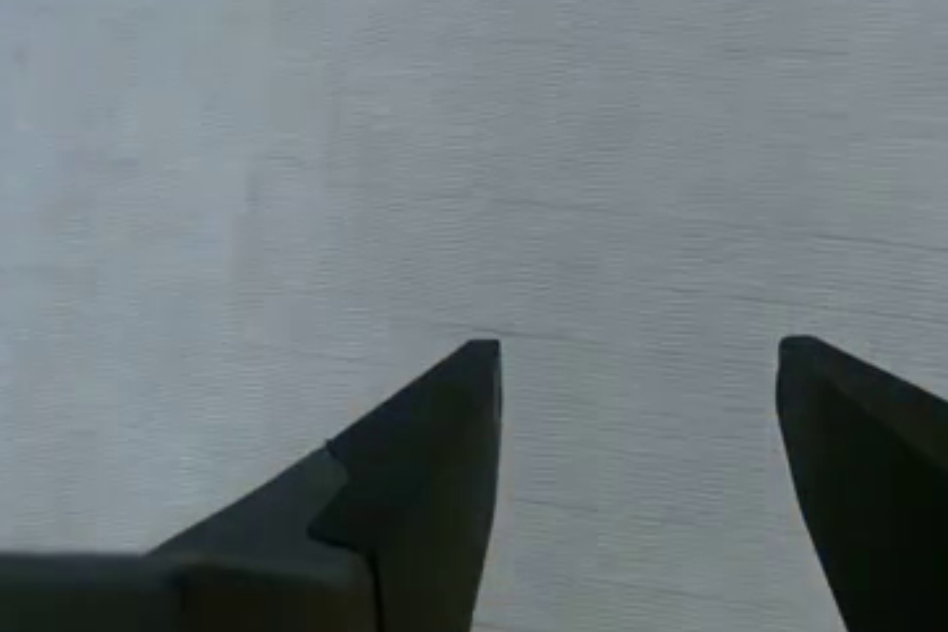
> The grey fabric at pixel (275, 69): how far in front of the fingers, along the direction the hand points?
Looks like 2.9 inches.
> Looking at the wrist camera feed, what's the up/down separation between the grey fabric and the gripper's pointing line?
1.1 inches up in the wrist view.
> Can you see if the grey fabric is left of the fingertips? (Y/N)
Y
